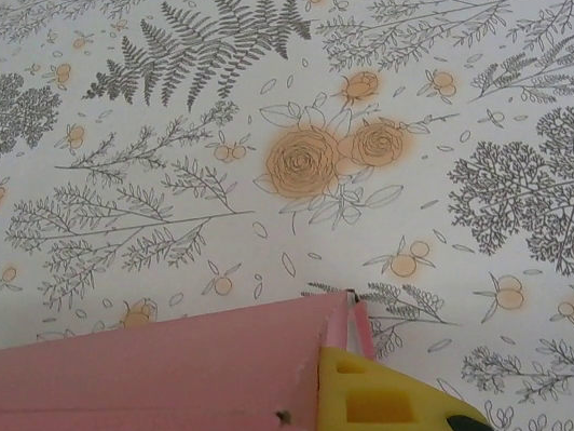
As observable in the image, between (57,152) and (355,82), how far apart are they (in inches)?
7.61

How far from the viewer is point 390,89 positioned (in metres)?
0.233

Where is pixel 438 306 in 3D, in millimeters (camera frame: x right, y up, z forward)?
(68, -41, 187)

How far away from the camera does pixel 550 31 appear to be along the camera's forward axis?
0.222 metres

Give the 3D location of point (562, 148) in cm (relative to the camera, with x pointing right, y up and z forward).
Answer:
(13.5, 3.3, 19.8)

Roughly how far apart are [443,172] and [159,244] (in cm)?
15.5

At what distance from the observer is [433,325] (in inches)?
7.27

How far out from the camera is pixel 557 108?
20.6 centimetres

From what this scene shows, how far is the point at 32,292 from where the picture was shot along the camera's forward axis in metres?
0.241

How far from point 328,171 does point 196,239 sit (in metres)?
0.079

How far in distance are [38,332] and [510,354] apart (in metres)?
0.235

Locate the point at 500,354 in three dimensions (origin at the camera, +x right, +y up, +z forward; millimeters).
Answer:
(90, -59, 174)

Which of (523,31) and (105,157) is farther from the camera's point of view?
(105,157)

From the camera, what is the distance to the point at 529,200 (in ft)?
0.635

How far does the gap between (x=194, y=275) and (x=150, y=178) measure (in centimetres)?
6.8

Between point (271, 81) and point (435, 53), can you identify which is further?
point (271, 81)

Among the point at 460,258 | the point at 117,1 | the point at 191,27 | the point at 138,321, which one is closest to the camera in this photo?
the point at 460,258

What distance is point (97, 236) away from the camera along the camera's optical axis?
0.802ft

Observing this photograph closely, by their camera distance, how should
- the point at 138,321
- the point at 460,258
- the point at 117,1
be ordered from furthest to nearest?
the point at 117,1, the point at 138,321, the point at 460,258

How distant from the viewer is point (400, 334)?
7.35 inches

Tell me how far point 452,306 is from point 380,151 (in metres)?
0.086

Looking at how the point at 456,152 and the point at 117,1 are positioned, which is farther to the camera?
the point at 117,1

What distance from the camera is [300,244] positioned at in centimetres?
21.3
